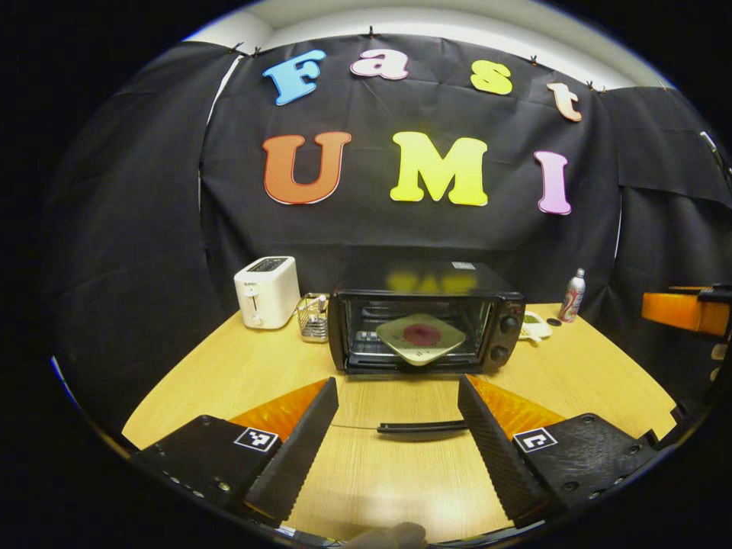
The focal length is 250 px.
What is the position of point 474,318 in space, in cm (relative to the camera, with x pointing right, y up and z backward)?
(20.1, -9.3, -41.4)

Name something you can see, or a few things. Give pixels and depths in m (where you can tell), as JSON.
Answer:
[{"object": "white toaster", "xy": [267, 292], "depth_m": 0.525}, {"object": "table", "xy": [589, 389], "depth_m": 0.264}, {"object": "electric oven", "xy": [425, 316], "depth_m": 0.494}, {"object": "small wire basket", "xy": [313, 318]}]

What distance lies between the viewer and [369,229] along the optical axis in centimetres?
75.2

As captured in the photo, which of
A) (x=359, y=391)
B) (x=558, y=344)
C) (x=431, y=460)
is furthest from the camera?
(x=558, y=344)

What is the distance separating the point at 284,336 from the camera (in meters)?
0.540

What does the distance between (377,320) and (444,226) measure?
0.424 m

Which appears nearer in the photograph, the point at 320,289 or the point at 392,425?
the point at 392,425

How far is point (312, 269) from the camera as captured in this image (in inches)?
31.11

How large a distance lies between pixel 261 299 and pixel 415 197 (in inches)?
22.07

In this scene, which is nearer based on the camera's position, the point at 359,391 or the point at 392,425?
the point at 392,425

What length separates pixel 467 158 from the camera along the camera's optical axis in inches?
26.68

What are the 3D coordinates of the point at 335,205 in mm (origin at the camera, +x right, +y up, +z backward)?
(-100, 247, -740)

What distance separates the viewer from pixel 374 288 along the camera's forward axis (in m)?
0.379

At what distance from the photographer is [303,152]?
27.63 inches

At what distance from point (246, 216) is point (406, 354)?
70.4cm

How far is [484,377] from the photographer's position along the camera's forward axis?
0.378 meters

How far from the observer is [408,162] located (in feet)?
2.305

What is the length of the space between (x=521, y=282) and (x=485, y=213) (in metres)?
0.317
